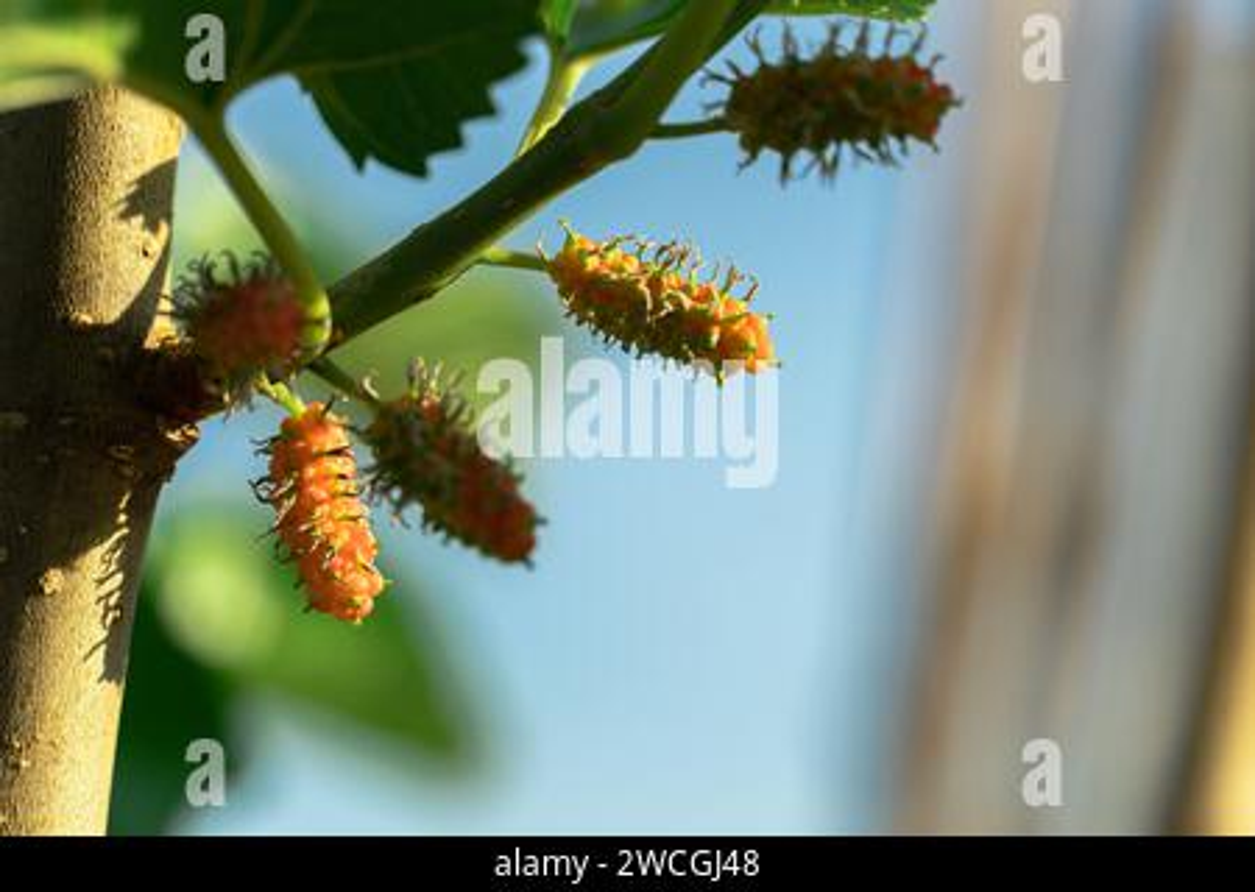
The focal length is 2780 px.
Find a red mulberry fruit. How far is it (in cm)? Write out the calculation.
Pixel: (324, 514)
Opposite edges: (297, 416), (350, 620)
Span in the image = √((350 − 297)² + (620 − 416)²) = 211 px
Actual span ≈ 2.2 cm
Depth = focal length × actual span ÷ span in the image = 2780 × 2.2 ÷ 211 = 29.0 cm
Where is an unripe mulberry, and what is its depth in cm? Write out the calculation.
Pixel: (835, 101)
Opposite edges: (723, 110), (955, 96)
Span in the image = √((955 − 723)² + (110 − 96)²) = 232 px
Actual span ≈ 2.4 cm
Depth = focal length × actual span ÷ span in the image = 2780 × 2.4 ÷ 232 = 28.8 cm
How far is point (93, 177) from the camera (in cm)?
30.1
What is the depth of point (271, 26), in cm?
29.1
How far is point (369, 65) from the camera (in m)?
0.300
